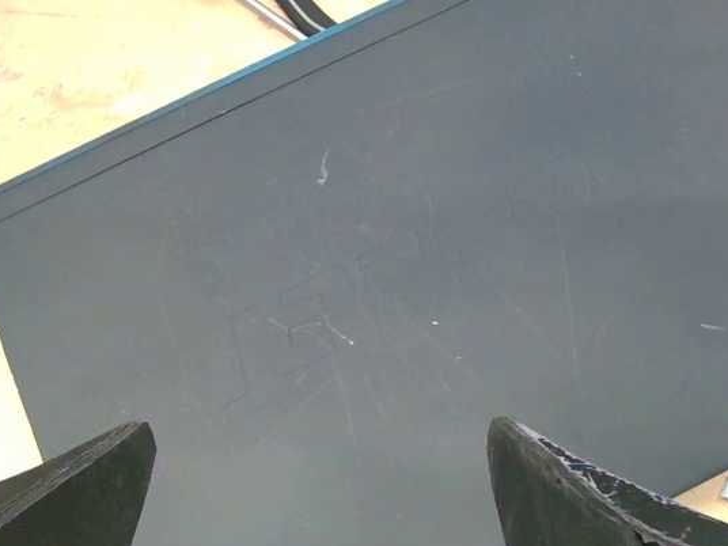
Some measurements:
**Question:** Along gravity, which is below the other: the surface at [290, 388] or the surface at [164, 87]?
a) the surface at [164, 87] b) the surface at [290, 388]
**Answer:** a

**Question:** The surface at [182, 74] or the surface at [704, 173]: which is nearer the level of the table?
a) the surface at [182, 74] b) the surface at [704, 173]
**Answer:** a

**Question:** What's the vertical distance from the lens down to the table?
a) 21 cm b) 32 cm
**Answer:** b

